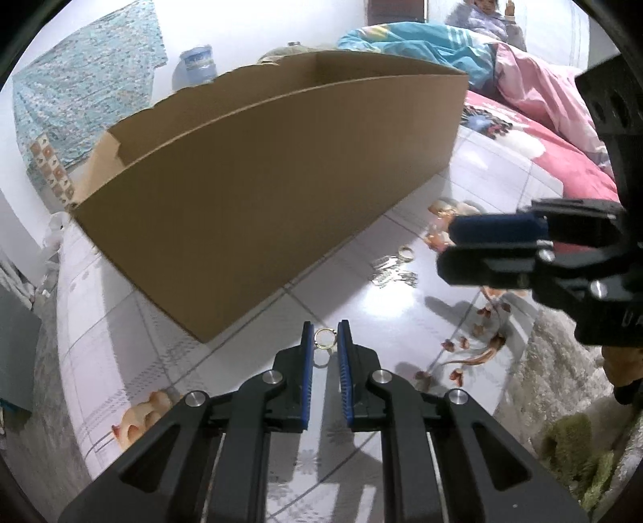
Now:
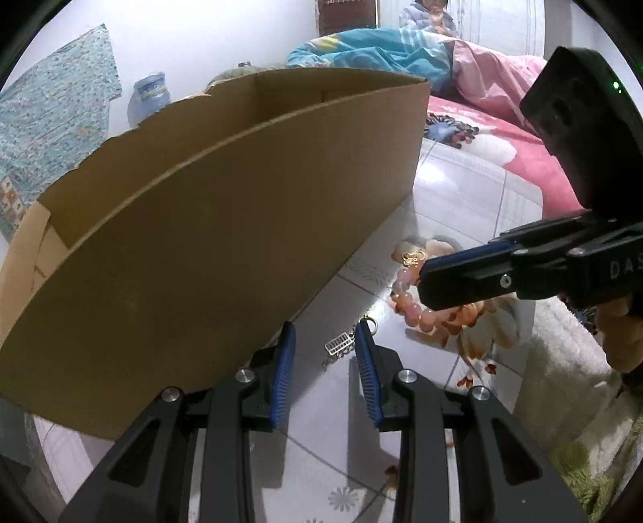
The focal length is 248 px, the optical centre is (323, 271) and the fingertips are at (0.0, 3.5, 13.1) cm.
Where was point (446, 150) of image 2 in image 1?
[481, 138]
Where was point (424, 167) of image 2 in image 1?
[461, 149]
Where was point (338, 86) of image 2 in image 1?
[387, 70]
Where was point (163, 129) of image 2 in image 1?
[227, 86]
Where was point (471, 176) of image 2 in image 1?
[501, 162]
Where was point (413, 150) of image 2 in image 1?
[450, 131]
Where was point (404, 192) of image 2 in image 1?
[442, 164]
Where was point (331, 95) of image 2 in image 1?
[382, 77]
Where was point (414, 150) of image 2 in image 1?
[451, 131]
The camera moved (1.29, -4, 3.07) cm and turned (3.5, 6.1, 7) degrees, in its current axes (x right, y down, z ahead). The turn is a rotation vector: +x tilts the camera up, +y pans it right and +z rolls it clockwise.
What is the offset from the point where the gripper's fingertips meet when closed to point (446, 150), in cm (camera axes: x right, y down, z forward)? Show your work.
Match in image 1: (481, 138)
Lens distortion: too large to triangulate
Depth: about 25.3 cm
Right of the camera: about 15.3 cm
Down from the camera: about -14.9 cm
Offset = (right, down, depth) - fingertips = (15.3, -14.9, 25.3) - (0.0, 3.5, 13.1) = (15.3, -18.4, 12.2) cm
Between the fingers? no
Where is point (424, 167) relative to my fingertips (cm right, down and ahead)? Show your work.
Match in image 1: (461, 149)
Lens distortion: too large to triangulate
Depth: about 24.3 cm
Right of the camera: about 11.3 cm
Down from the camera: about -11.5 cm
Offset = (right, down, depth) - fingertips = (11.3, -11.5, 24.3) - (0.0, 3.5, 13.1) = (11.3, -15.0, 11.2) cm
Between the fingers? no
